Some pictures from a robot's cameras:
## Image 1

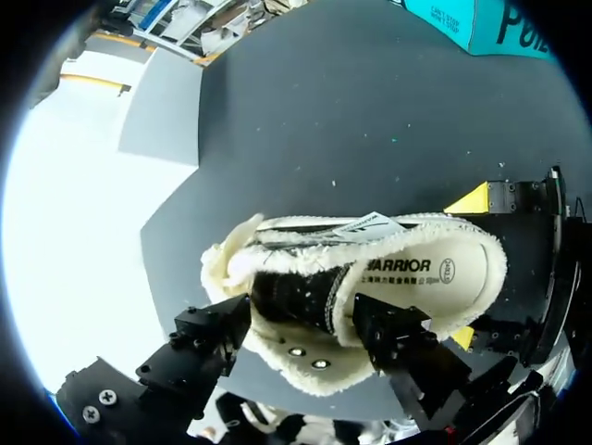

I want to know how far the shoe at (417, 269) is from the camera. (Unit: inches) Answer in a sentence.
The camera sees the shoe at (417, 269) at a depth of 4.7 in.

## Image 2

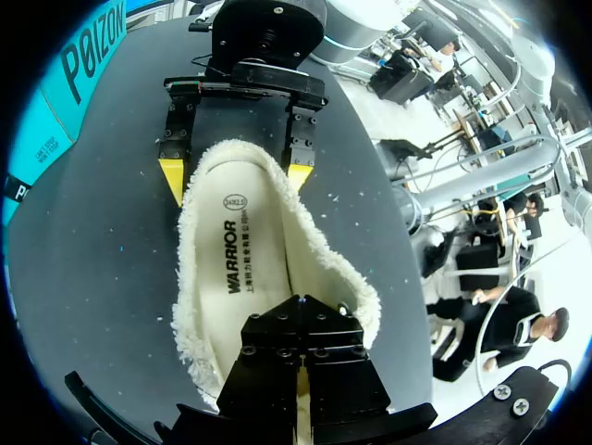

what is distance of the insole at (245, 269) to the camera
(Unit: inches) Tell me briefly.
The insole at (245, 269) sits 5.2 in from the camera.

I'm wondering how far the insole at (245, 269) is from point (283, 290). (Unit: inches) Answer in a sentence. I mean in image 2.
Taking depth into account, point (283, 290) and the insole at (245, 269) are 1.2 in apart.

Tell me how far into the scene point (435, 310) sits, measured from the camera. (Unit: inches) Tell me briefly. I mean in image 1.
The depth of point (435, 310) is 4.3 in.

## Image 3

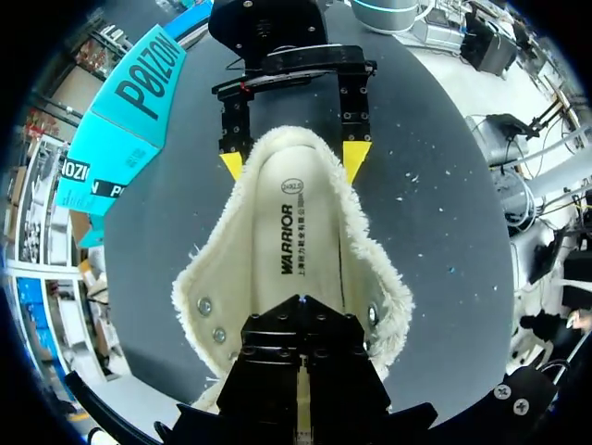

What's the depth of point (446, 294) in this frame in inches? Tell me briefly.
Point (446, 294) has a depth from the camera of 5.1 in.

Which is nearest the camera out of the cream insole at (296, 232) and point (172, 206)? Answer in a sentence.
In this photo, of the cream insole at (296, 232) and point (172, 206), the one closer to the camera is the cream insole at (296, 232).

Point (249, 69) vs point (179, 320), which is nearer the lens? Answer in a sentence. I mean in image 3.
Between point (249, 69) and point (179, 320), the one more in the foreground is point (249, 69).

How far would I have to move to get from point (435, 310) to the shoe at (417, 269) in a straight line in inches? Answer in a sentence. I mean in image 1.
Measured in 3D, the distance from point (435, 310) to the shoe at (417, 269) is 1.4 in.

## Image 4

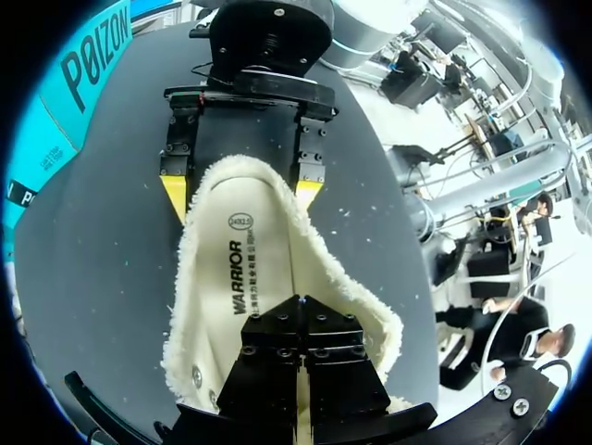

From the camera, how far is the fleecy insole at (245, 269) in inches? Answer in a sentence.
The fleecy insole at (245, 269) appears at a camera distance of 5.1 in.

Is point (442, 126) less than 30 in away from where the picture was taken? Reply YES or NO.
NO.

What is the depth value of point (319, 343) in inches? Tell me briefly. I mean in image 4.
Measured from the camera, point (319, 343) is 2.8 in away.

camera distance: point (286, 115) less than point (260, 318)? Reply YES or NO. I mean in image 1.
NO.

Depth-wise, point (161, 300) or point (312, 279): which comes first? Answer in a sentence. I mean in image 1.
Of point (312, 279) and point (161, 300), the one nearer the lens is point (312, 279).

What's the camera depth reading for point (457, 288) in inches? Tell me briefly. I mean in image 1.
In camera coordinates, point (457, 288) has a depth of 4.0 in.

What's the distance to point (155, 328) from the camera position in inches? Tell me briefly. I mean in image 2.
The distance between the lens and point (155, 328) is 4.4 in.

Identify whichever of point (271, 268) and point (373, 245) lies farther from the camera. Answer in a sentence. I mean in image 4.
Comparing how far point (271, 268) and point (373, 245) are from the camera, the farther is point (373, 245).

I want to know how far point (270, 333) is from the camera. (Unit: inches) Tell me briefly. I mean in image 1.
The camera is separated from point (270, 333) by 4.4 in.

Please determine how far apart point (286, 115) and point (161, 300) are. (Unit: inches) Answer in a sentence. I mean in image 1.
Measured in 3D, the distance from point (286, 115) to point (161, 300) is 19.4 in.

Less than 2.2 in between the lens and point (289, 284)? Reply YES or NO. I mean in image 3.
NO.

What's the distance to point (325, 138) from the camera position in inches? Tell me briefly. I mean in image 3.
Point (325, 138) sits 6.7 in from the camera.

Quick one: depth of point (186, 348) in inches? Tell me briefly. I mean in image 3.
The range from the camera to point (186, 348) is 7.3 in.

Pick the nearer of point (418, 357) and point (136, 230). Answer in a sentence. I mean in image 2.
From the camera's viewpoint, the closer of point (418, 357) and point (136, 230) is point (136, 230).

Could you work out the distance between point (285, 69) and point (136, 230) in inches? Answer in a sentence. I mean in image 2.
In the real scene, point (285, 69) and point (136, 230) are separated by 7.0 in, point to point.

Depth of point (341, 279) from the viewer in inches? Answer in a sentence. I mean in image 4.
By my estimate, point (341, 279) is 3.6 in from the camera.

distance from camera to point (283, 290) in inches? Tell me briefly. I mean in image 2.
The distance from the camera to point (283, 290) is 5.5 in.

